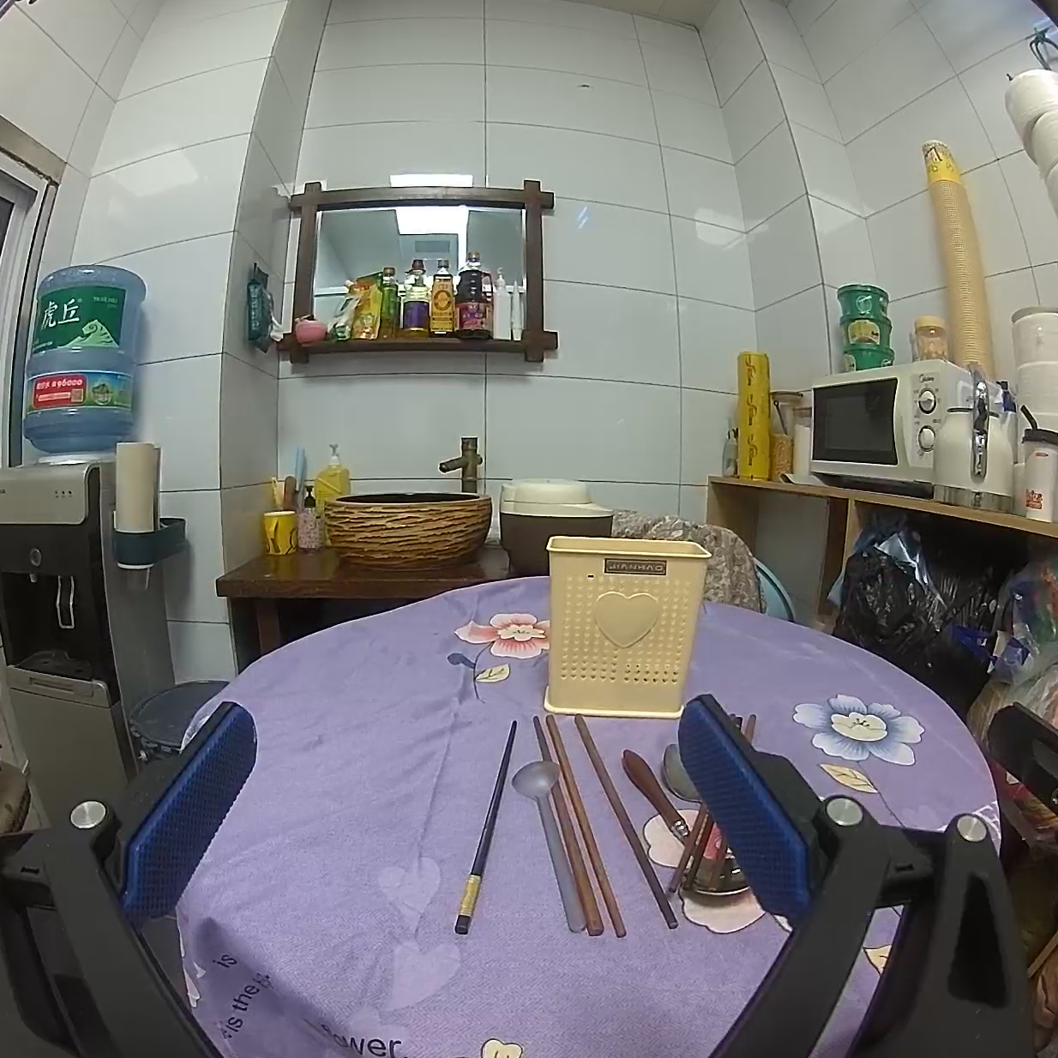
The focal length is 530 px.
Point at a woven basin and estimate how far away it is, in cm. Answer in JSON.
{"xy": [392, 528], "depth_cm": 104.1}
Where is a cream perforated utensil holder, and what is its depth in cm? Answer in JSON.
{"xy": [626, 598], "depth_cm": 43.0}
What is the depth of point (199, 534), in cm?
105.0
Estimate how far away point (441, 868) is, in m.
0.27
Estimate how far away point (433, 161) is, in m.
1.29
